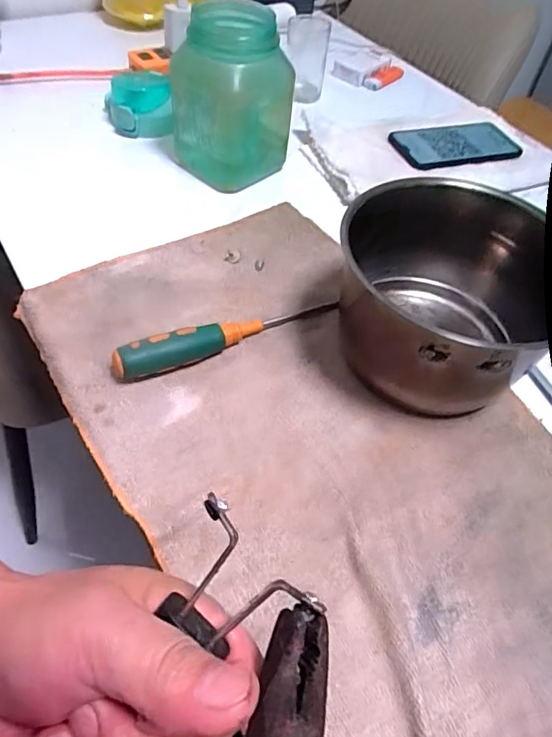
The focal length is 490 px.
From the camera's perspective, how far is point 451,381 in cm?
39.5

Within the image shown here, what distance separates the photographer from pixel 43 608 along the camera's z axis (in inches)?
6.65

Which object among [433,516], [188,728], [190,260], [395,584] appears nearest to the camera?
[188,728]

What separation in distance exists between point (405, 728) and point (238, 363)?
25.9 centimetres

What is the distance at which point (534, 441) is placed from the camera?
1.241ft

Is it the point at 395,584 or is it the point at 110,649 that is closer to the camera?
the point at 110,649

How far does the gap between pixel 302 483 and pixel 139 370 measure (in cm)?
14.5

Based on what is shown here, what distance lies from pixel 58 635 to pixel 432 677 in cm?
21.7

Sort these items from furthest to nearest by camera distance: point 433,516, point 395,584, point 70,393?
point 70,393 > point 433,516 > point 395,584

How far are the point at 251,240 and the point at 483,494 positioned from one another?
308mm

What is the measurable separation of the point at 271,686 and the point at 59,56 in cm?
98.5

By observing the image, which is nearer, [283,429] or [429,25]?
[283,429]

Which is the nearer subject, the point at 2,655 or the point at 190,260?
the point at 2,655

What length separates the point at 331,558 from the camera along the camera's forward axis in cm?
31.3

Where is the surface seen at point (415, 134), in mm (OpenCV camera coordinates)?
(174, -291, 615)

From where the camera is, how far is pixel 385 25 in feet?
3.222

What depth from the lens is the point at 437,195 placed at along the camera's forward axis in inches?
15.66

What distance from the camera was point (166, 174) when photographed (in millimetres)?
642

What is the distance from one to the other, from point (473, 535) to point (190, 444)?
0.662 feet

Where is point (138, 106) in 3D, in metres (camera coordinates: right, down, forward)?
(-0.162, -0.307, 0.580)

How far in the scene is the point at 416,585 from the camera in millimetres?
303

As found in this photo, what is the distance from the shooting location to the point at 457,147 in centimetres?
60.8

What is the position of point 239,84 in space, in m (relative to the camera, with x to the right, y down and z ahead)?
(-0.035, -0.273, 0.475)
